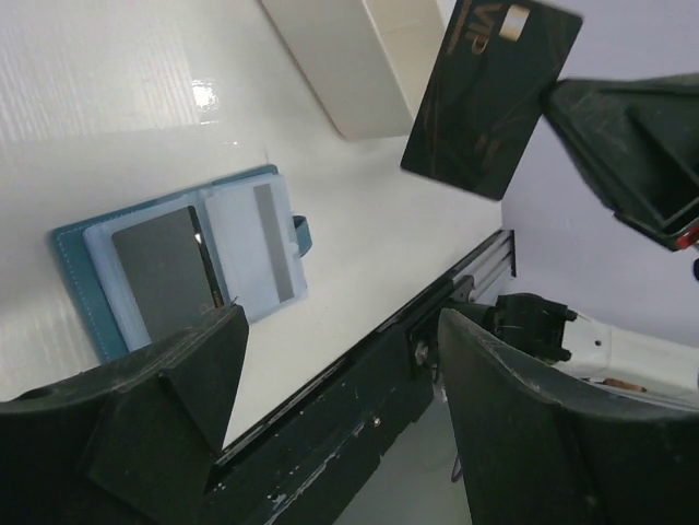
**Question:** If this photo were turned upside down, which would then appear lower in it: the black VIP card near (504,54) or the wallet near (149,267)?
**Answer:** the black VIP card

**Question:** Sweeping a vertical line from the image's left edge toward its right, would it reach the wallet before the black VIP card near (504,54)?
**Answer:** yes

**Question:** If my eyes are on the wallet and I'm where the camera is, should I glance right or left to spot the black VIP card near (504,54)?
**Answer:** right

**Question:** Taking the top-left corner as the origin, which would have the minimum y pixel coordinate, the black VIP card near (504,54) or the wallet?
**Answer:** the black VIP card

